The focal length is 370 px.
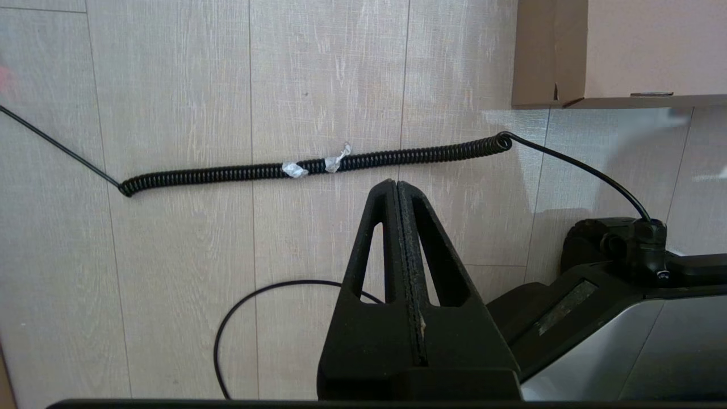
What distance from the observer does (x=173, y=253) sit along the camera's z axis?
57.0 cm

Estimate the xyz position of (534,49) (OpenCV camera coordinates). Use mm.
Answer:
(211, -199, 446)

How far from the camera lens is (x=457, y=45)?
1.589ft

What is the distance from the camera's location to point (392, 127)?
1.690 ft

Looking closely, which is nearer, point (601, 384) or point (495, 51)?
point (601, 384)

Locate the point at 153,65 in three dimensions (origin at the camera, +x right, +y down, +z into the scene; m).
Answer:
(-0.297, -0.205, 0.512)

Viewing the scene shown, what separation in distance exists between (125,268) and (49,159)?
0.643 ft

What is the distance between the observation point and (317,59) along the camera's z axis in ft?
1.634

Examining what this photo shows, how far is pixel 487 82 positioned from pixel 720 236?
0.436 meters

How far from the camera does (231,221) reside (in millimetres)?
557

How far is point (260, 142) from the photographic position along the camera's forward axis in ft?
1.740

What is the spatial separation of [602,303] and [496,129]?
272mm

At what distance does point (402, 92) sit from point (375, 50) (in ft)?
0.215

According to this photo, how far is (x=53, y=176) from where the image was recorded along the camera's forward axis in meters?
0.547

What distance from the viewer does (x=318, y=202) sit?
54.7 cm

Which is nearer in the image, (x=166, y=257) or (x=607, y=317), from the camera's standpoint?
(x=607, y=317)

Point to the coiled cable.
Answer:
[318,165]

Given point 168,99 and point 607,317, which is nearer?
point 607,317
